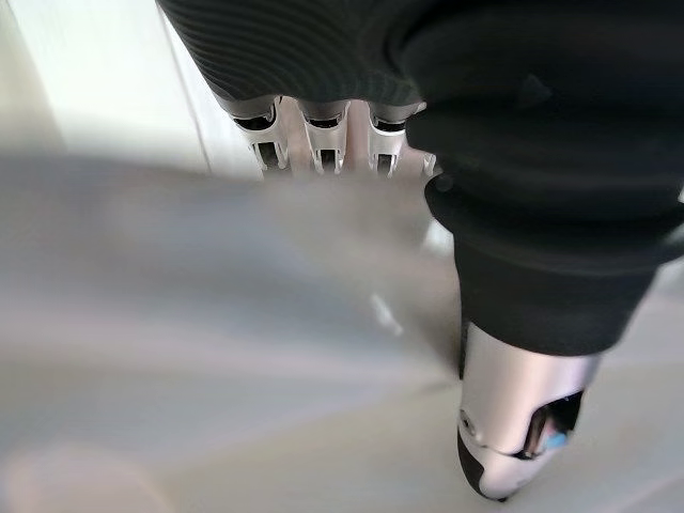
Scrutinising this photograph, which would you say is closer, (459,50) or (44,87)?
(459,50)

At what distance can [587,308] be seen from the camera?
69 mm

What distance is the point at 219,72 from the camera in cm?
6.8

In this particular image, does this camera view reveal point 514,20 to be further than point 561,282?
No

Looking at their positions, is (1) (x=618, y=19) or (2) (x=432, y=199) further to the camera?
(2) (x=432, y=199)

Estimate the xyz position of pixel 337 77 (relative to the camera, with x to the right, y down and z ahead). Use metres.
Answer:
(-0.002, -0.037, 0.063)

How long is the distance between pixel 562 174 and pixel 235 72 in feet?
0.203

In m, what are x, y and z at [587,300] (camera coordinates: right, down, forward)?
(0.049, 0.005, 0.067)

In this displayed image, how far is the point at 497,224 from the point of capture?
59 millimetres

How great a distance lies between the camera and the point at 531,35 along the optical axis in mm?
42

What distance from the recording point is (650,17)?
0.039 metres

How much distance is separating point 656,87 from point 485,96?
0.021 meters

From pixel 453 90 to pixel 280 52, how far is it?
0.101 feet

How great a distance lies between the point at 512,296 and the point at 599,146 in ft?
0.123

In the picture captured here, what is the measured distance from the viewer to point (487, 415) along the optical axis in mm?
168

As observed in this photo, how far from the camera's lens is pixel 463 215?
65 millimetres

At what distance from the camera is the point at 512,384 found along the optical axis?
143 mm
